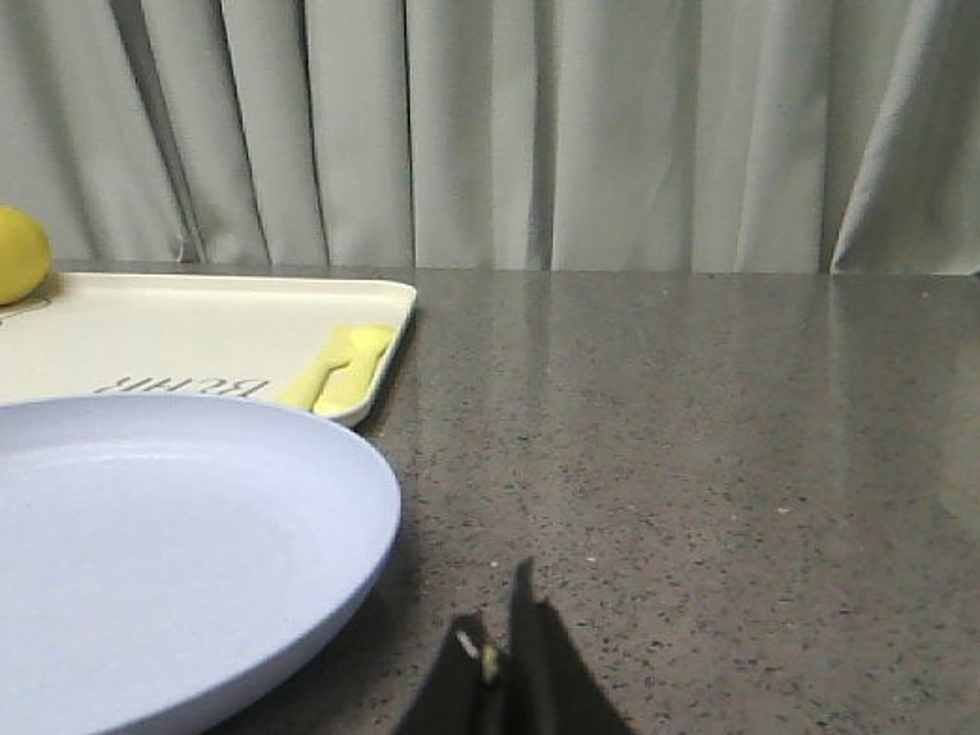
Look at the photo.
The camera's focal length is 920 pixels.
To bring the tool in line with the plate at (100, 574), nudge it left.
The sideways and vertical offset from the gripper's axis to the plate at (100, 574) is 5.4 inches to the left and 3.4 inches down.
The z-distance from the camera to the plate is 12.5 inches.
